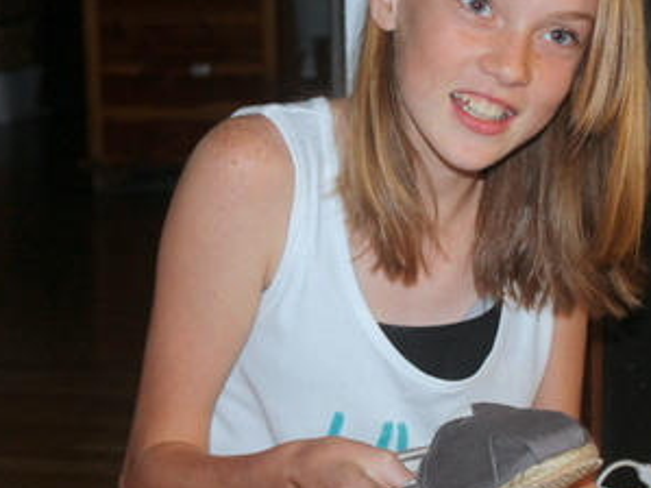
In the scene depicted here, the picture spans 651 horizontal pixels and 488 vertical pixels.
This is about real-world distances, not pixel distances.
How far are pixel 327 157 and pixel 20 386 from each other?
5.69 feet

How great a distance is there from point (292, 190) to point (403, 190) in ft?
0.29

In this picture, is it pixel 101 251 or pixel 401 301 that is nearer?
pixel 401 301

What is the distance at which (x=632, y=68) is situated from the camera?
1149mm

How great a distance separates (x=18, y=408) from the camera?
2606 millimetres

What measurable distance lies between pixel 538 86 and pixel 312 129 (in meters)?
0.20

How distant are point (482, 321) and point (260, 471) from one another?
0.29 meters

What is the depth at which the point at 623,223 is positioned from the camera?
122cm

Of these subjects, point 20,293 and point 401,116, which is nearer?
point 401,116

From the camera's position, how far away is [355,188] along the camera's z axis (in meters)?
1.13

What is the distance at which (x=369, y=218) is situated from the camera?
44.5 inches

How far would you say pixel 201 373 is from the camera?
43.1 inches

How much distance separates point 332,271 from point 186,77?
3898mm

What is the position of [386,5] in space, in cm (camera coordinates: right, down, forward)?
(5, -19, 116)

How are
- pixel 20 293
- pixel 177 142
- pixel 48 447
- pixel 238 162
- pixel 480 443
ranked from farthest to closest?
1. pixel 177 142
2. pixel 20 293
3. pixel 48 447
4. pixel 238 162
5. pixel 480 443

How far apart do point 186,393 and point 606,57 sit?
42cm

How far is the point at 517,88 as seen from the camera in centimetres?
107

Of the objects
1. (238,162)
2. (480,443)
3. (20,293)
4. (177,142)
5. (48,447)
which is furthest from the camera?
(177,142)

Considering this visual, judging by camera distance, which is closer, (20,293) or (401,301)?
(401,301)

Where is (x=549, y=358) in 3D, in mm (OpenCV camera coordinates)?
(194, 99, 1229)

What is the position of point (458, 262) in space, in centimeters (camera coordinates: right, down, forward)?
(11, 2, 121)

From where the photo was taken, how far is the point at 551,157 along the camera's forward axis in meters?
1.22

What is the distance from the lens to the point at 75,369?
2.86m
